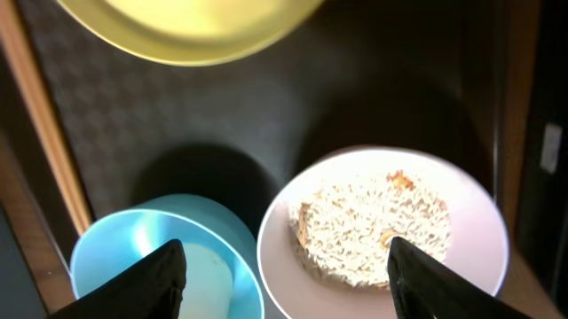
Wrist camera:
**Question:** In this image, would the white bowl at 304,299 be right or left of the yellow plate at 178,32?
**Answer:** right

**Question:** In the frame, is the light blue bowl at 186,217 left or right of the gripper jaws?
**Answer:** left

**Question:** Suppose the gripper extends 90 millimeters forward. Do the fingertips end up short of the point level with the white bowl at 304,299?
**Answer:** no

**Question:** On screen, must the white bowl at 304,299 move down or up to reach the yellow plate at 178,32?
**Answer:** up

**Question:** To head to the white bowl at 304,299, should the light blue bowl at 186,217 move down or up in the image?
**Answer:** down

